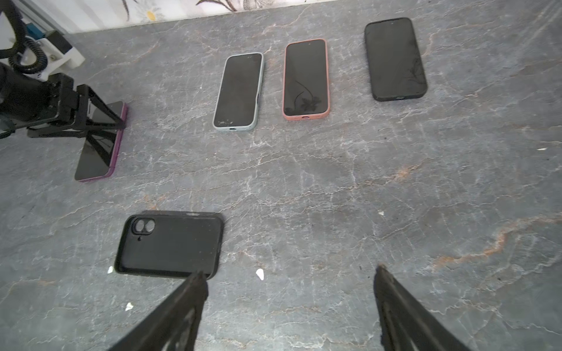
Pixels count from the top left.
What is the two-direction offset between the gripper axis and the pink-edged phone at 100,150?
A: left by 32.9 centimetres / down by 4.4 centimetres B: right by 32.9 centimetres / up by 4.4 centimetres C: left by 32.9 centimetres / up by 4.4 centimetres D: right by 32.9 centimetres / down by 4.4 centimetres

A: left by 32.9 centimetres / down by 4.4 centimetres

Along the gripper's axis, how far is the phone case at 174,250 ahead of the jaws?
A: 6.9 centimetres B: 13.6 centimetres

B: 13.6 centimetres

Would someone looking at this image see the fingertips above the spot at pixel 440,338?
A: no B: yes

B: yes

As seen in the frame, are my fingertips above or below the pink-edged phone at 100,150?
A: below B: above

A: below

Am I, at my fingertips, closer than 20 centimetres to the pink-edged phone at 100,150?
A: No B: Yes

A: No

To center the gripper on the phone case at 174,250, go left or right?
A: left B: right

A: left

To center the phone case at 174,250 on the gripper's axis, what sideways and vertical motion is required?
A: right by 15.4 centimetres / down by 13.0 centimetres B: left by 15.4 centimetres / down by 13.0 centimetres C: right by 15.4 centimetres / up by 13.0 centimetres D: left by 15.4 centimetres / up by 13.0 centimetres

B: left by 15.4 centimetres / down by 13.0 centimetres

